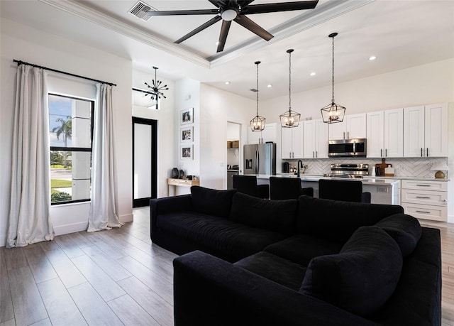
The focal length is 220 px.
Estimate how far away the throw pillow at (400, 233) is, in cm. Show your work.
Edge pixels: (382, 219), (412, 252)
Real span ≈ 26.9 cm
Span in pixels = √((412 - 382)² + (252 - 219)²) = 45 px
Depth = focal length · real span / span in pixels = 220 · 26.9 / 45 = 131.5 cm
